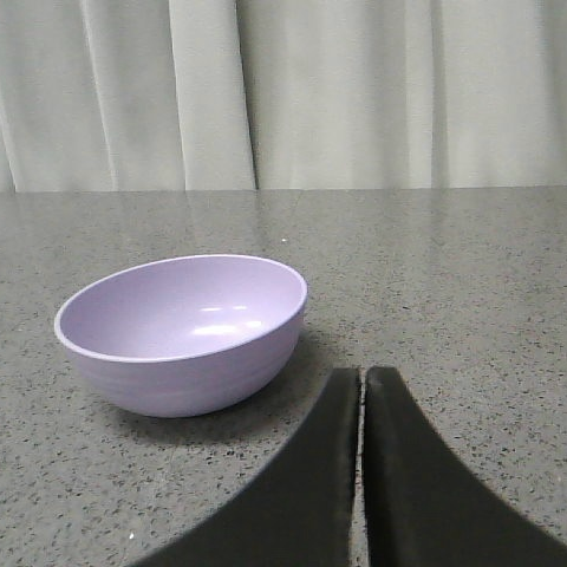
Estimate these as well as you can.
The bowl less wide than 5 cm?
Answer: No.
